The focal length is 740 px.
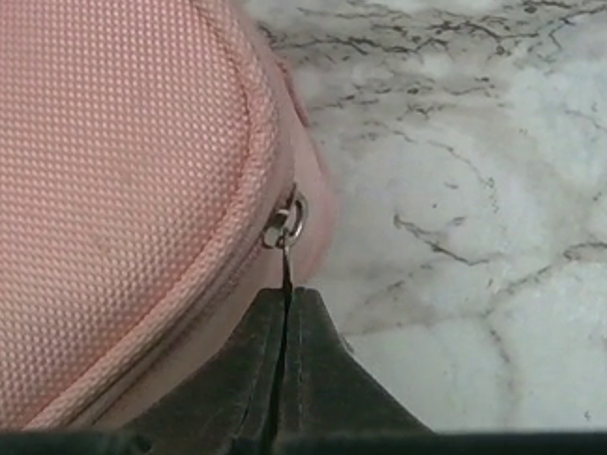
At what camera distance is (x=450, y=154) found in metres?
0.220

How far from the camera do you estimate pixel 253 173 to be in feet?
0.426

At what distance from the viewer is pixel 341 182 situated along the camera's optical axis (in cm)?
22.3

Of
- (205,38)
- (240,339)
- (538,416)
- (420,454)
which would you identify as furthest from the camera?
(538,416)

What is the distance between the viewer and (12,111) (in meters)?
0.140

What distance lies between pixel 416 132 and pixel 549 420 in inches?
3.59

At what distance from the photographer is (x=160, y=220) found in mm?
132

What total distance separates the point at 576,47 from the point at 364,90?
66 millimetres

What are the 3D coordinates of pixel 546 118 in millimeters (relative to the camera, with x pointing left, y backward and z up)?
(-73, -217, 33)

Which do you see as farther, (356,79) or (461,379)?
(356,79)

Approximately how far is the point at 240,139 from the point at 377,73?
10.8 centimetres

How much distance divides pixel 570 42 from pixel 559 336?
0.089 metres

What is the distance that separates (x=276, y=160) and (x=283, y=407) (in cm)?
5.5

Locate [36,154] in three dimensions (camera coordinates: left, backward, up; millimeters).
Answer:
(50, -138, 14)

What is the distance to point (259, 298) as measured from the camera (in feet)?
0.454

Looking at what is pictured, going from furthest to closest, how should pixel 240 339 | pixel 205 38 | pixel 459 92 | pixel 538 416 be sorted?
1. pixel 459 92
2. pixel 538 416
3. pixel 205 38
4. pixel 240 339

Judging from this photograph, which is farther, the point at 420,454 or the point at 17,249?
the point at 17,249

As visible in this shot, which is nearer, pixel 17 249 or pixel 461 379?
pixel 17 249

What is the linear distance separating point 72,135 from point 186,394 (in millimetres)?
63

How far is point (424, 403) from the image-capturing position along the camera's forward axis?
207 millimetres

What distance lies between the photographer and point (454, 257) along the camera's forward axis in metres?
0.214

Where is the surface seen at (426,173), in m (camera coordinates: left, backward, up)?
(-0.037, -0.219, 0.016)

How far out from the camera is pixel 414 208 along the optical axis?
0.715ft
